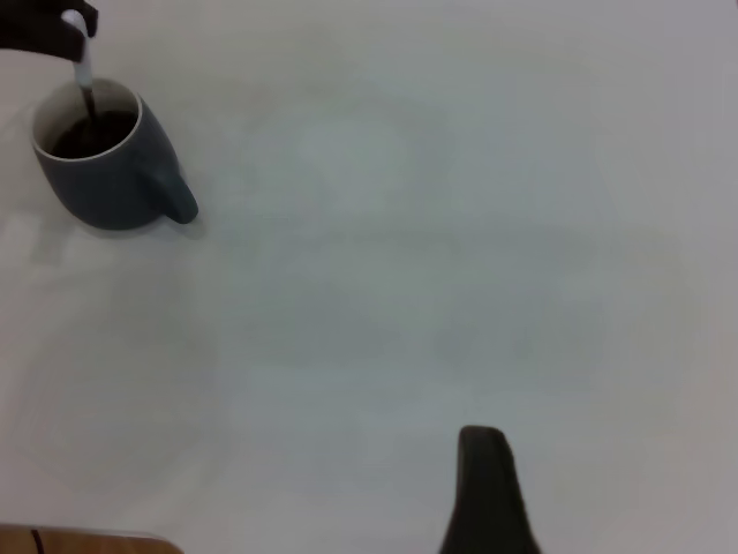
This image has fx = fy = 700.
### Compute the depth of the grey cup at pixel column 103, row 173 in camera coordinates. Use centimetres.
49.3

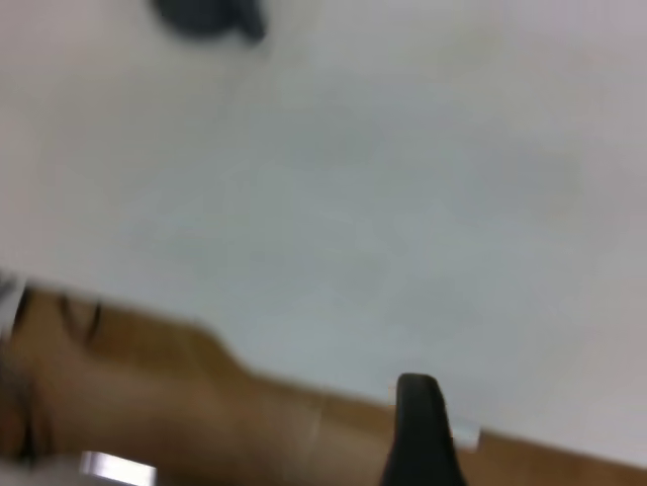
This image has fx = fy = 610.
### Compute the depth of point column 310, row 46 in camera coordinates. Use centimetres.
53.4

